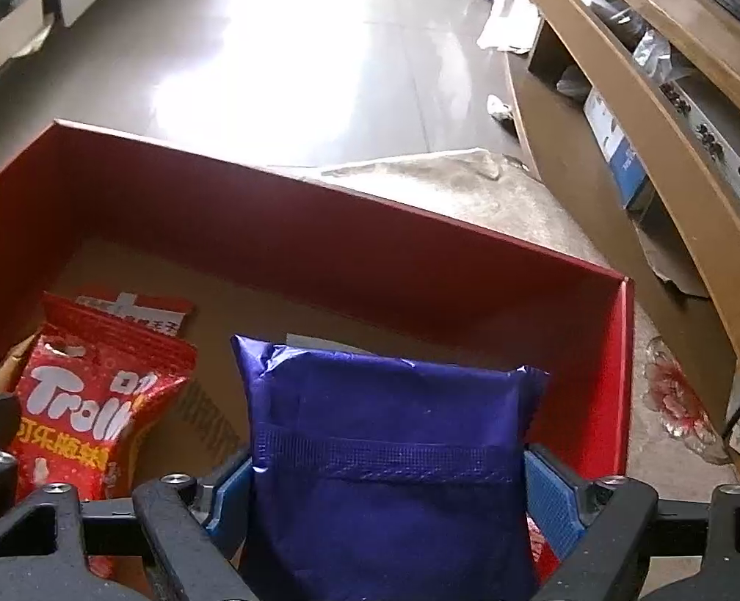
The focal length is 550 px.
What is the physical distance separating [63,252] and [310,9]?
117.3 cm

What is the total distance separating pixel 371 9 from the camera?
1.245 meters

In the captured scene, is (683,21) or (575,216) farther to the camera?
(575,216)

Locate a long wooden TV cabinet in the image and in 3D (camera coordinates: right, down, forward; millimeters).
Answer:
[694,89], at (297, -201, 417)

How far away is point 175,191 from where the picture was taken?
0.791 ft

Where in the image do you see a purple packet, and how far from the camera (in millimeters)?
(392, 418), 120 millimeters

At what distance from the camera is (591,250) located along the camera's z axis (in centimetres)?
31.2

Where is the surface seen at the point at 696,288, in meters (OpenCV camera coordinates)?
(0.360, -0.018, 0.531)

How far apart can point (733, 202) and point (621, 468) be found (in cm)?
27.4

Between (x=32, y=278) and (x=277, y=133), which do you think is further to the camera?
(x=277, y=133)

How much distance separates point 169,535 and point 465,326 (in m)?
0.188

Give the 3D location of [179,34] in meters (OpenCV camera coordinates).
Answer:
(-0.428, -0.595, 1.068)

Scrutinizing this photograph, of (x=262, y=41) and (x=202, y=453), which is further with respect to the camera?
(x=262, y=41)

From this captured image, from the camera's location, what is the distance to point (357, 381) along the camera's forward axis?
123mm

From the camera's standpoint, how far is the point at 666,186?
0.395 meters

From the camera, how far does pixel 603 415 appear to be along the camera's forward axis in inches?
6.93

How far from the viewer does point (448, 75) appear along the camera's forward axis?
1041 mm

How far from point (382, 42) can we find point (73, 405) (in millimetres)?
1115

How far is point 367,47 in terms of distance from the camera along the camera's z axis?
3.566 feet
